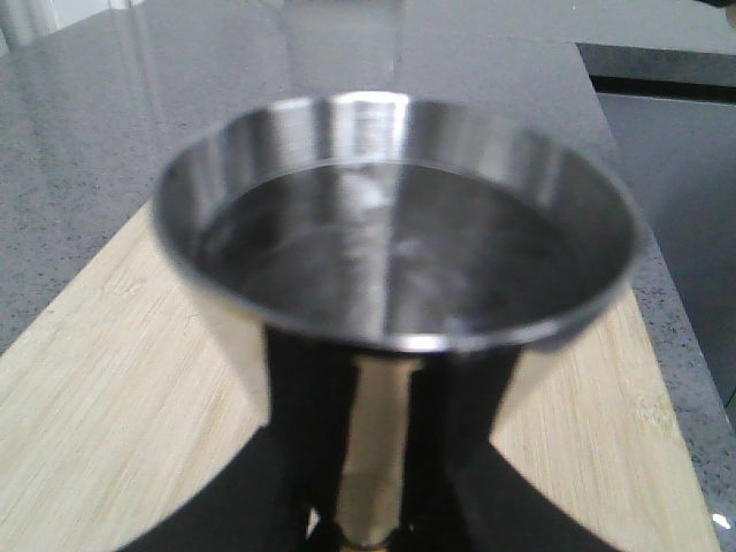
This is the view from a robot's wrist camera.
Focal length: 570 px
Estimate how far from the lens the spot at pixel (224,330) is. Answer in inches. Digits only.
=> 2.4
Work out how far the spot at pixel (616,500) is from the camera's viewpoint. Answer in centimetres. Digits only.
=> 19.6
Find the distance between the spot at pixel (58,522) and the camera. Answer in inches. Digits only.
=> 7.3
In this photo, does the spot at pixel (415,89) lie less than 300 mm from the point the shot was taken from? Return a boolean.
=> false
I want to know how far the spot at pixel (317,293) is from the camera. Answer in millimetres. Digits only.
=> 103
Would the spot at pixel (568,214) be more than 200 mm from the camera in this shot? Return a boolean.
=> false
